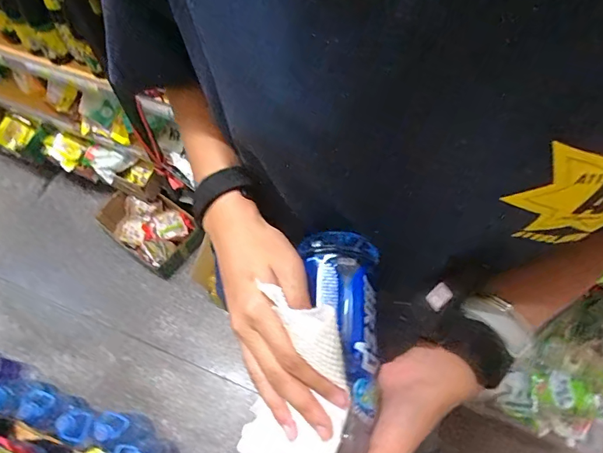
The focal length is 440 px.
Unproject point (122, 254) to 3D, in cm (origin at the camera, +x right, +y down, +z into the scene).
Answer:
(-61.4, 9.7, 150.1)

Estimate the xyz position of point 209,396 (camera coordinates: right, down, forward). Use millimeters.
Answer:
(-270, 499, 1284)

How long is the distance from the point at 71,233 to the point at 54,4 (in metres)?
0.79

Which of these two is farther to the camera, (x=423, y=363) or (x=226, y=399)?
(x=226, y=399)

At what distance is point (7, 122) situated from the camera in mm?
1428

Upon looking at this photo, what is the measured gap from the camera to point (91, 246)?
1501 millimetres

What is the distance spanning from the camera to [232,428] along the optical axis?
4.118ft

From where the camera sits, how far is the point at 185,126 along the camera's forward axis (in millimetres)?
392

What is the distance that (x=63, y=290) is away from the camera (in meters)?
1.42

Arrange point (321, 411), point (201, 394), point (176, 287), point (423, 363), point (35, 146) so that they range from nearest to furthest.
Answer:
point (321, 411) < point (423, 363) < point (201, 394) < point (176, 287) < point (35, 146)

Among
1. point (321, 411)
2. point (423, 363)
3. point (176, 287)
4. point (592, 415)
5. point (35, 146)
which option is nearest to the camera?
point (321, 411)

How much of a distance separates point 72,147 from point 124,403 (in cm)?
79.9

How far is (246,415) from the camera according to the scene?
1277 millimetres

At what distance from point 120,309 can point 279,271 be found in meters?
1.24

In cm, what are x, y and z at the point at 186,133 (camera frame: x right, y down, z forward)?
(-10.2, -8.3, 39.1)

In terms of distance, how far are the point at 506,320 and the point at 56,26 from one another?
1.09 metres

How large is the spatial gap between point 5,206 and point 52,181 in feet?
0.61

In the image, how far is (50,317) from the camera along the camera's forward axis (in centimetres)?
137.3

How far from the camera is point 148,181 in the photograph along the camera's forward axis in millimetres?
1382

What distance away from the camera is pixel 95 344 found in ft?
4.41

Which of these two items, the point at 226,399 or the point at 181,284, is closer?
the point at 226,399

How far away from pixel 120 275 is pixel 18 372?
39.1cm

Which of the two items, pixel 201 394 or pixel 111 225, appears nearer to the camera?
pixel 201 394
